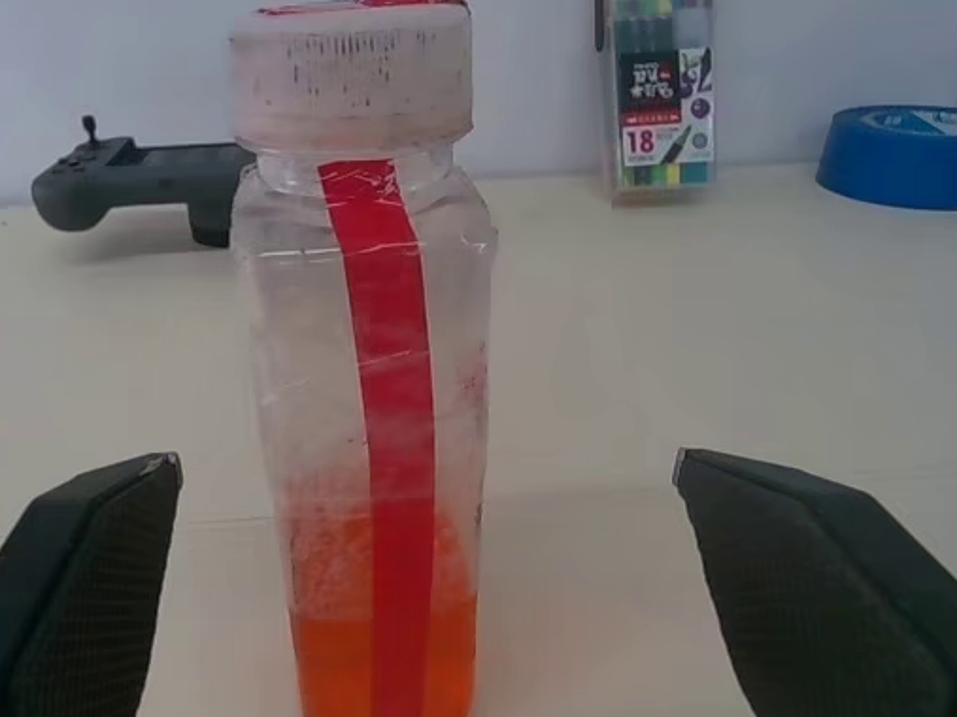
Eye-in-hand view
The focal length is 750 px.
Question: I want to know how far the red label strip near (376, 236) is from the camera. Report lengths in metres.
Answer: 0.113 metres.

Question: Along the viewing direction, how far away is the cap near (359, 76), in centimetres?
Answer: 10.7 centimetres.

